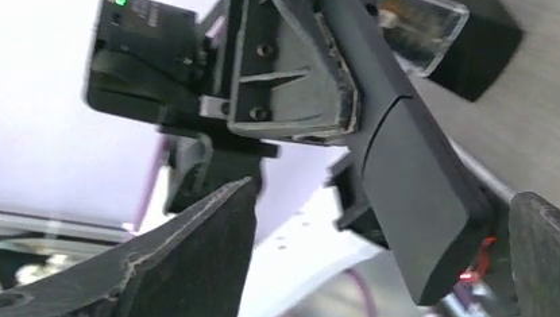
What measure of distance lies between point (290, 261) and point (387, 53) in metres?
0.316

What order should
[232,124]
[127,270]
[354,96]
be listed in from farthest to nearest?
[232,124] > [354,96] > [127,270]

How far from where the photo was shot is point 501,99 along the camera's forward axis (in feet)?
1.763

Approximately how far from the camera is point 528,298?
0.389 feet

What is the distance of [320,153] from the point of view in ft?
2.687

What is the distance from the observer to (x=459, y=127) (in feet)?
1.938

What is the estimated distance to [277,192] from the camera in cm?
83.8

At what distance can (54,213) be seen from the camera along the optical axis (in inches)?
30.70

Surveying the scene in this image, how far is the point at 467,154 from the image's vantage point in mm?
567

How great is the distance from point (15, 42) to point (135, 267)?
2.147 feet

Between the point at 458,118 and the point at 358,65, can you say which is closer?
the point at 358,65

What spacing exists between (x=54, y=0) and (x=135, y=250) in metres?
0.628

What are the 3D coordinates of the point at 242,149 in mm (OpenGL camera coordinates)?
(-22, 6, -385)

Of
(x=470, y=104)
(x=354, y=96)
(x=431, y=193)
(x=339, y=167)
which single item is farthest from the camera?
(x=470, y=104)

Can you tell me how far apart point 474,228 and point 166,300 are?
0.286ft

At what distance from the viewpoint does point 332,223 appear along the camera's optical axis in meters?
0.473

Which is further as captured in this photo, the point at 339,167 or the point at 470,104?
the point at 470,104

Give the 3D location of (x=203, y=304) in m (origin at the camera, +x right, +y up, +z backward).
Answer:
(-0.014, -0.027, -0.114)

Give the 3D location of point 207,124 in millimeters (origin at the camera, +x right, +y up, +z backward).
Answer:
(-44, 22, -388)

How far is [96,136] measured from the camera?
29.36 inches

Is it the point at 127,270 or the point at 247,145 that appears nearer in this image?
the point at 127,270

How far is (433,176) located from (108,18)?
0.240 meters

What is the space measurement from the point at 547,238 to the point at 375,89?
10.4cm
